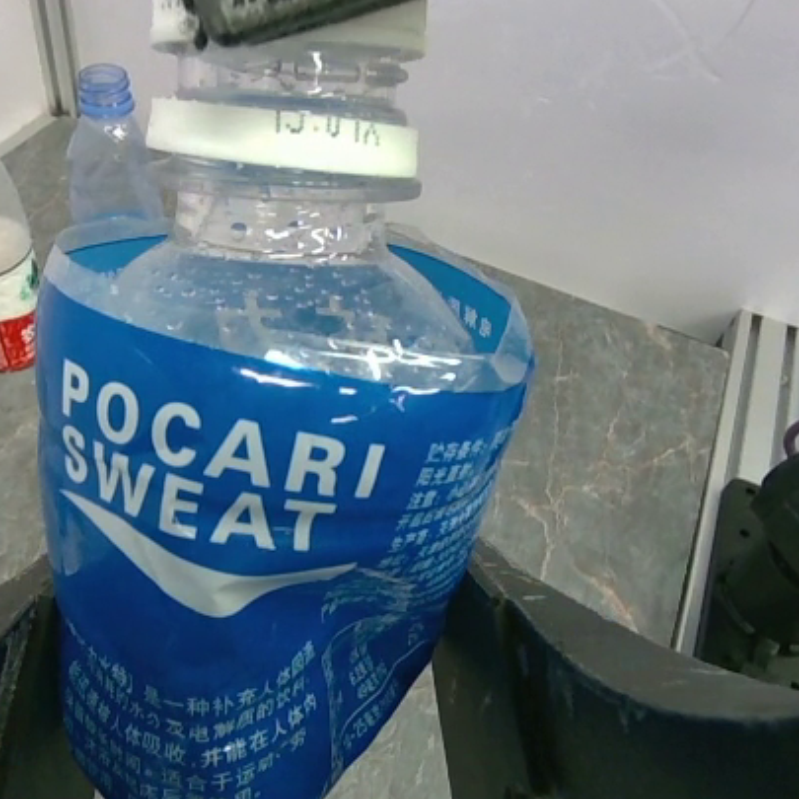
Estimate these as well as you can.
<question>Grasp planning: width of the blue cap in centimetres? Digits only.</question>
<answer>2.9</answer>
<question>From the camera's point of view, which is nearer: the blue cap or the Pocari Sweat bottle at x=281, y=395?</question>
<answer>Pocari Sweat bottle</answer>
